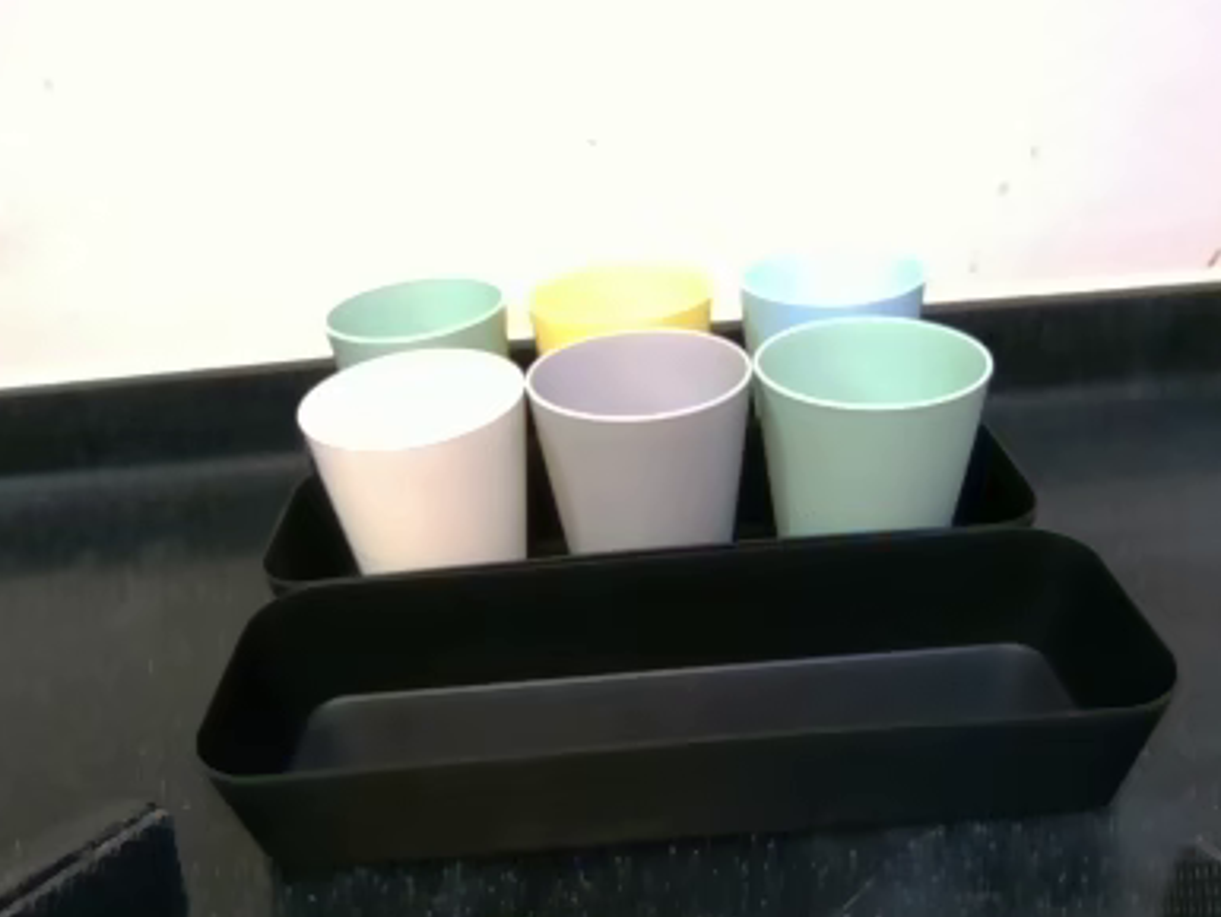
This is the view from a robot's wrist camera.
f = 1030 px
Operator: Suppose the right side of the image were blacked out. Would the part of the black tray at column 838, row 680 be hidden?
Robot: Yes.
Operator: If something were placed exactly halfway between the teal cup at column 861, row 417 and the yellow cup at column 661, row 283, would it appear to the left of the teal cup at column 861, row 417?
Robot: Yes.
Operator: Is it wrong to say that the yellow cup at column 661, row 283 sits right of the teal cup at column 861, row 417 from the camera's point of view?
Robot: Yes.
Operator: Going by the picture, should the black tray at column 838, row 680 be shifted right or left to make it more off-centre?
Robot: Right.
